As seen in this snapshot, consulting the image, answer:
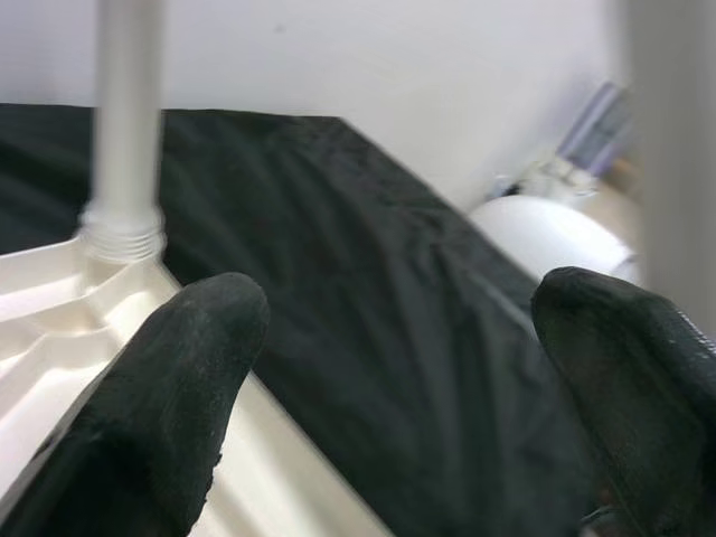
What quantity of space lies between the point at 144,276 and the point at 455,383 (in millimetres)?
262

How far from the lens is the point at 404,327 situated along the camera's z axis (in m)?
0.43

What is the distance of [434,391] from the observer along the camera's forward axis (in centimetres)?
38.2

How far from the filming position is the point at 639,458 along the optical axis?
68 mm

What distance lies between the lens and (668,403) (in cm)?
6.3

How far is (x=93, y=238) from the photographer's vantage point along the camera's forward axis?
27.5 cm

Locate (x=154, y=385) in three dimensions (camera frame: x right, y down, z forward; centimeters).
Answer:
(-2.8, 1.6, 6.1)

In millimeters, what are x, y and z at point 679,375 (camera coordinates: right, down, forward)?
(42, 14, 61)

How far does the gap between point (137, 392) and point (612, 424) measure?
0.07 metres

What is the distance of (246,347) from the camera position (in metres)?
0.09

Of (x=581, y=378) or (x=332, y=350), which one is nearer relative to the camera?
(x=581, y=378)

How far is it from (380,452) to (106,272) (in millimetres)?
220

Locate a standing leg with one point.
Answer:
(125, 134)

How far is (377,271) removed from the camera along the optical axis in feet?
1.58

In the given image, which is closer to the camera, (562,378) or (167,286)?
(562,378)

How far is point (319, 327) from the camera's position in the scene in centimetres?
38.8

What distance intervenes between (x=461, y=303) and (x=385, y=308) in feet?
0.33

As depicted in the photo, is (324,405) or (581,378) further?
(324,405)
